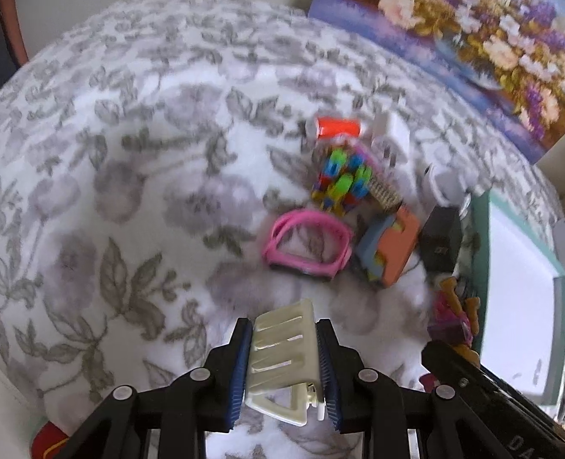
So how far away from us is the spot at pixel (68, 350) in this picture? 12.7 centimeters
Between the spot at pixel (68, 350) and the spot at pixel (206, 65), how far is it? 31.9 centimeters
From this vantage point, how far off is the spot at pixel (400, 291)? 19.5 centimeters
what is distance between the spot at pixel (400, 291) and the spot at pixel (423, 87) 35.0 centimeters
Depth order question: does the spot at pixel (423, 87) come after the spot at pixel (206, 65) going away from the camera? (Y/N) Y
Please report the distance between the lens and the spot at pixel (198, 432). 4.7 centimeters
